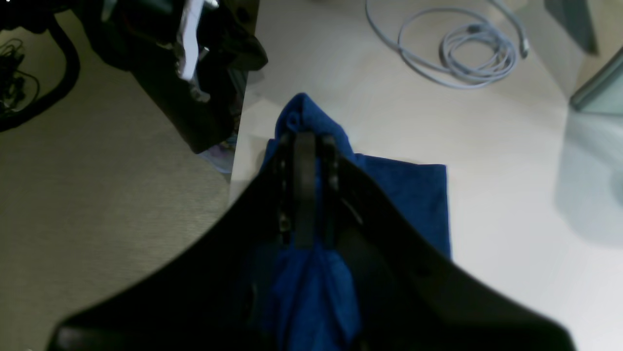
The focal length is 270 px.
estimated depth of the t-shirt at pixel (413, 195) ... 29.3 cm
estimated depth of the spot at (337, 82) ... 35.8 cm
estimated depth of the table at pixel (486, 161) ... 30.8 cm
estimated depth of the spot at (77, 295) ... 97.4 cm
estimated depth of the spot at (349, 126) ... 33.2 cm
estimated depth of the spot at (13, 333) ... 93.5 cm
